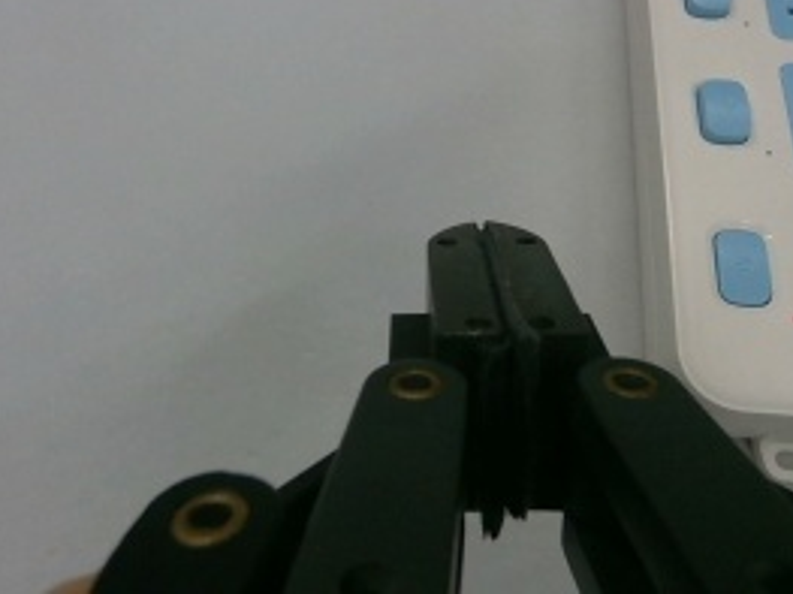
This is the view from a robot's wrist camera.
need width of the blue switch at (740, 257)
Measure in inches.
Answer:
0.4 inches
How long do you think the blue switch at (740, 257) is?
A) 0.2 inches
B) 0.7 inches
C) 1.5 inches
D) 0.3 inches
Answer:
B)
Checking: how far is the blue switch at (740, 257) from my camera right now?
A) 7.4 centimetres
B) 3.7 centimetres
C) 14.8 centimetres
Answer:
C)
